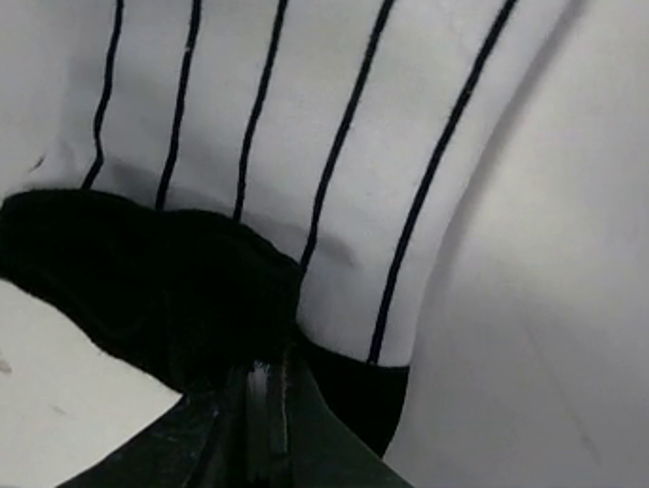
How far from the camera would you say the spot at (338, 147) is?
Options: 28.7 centimeters | 13.3 centimeters
13.3 centimeters
How far from the camera would you say the spot at (642, 234) is?
Options: 26.4 centimeters | 12.1 centimeters
12.1 centimeters
How far from the camera would you say the spot at (486, 458) is?
Options: 21.9 centimeters | 14.5 centimeters
14.5 centimeters
How far from the camera would you say the spot at (148, 103) is?
Options: 14.7 centimeters | 10.1 centimeters | 21.3 centimeters
14.7 centimeters
How far from the camera would you say the spot at (203, 52) is?
Options: 6.8 centimeters | 13.8 centimeters | 28.0 centimeters | 3.4 centimeters
13.8 centimeters
How far from the camera would you say the spot at (38, 262) is?
Options: 14.5 centimeters | 3.0 centimeters | 1.4 centimeters | 6.6 centimeters
14.5 centimeters
At what distance from the camera does the spot at (541, 359) appear?
Options: 6.3 centimeters | 28.7 centimeters | 13.4 centimeters | 3.0 centimeters
13.4 centimeters
